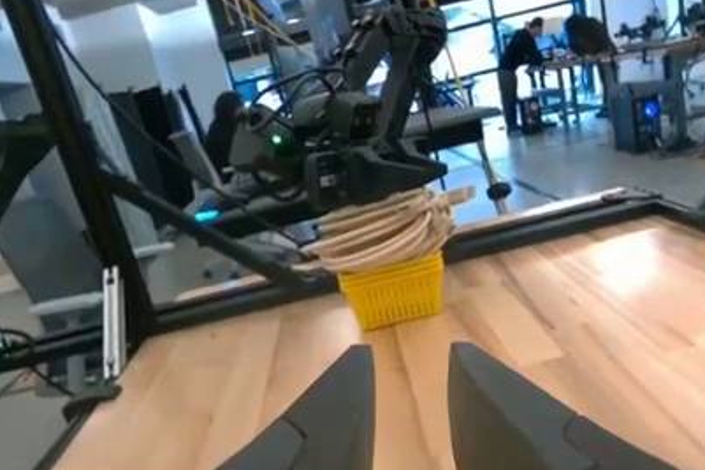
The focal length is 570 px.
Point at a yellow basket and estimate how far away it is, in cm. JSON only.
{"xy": [392, 287], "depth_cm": 62.0}
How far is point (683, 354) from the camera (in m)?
0.454
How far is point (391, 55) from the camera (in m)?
0.747
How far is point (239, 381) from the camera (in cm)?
59.8
